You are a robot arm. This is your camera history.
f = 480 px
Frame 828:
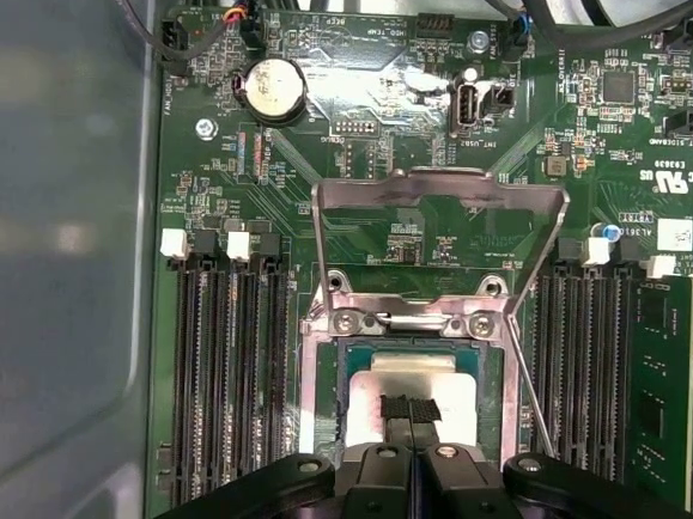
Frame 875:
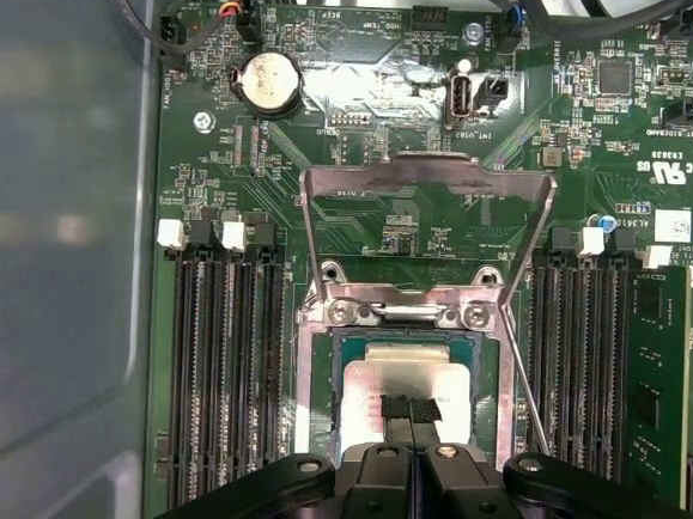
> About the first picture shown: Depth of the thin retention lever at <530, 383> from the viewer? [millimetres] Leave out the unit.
165
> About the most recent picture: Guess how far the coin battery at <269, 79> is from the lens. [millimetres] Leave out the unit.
165
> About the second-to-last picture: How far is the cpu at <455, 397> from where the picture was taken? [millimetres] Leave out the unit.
160
